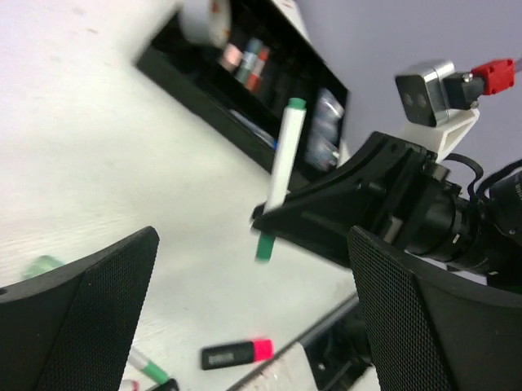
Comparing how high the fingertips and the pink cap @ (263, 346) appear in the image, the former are higher.
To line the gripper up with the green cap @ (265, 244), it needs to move 0.8 cm to the right.
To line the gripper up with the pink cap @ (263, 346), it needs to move 0.5 cm to the right.
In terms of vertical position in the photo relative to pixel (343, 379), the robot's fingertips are further up.
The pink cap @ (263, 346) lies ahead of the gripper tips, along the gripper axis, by 5.5 cm.
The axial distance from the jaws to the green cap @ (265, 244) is 4.8 cm.
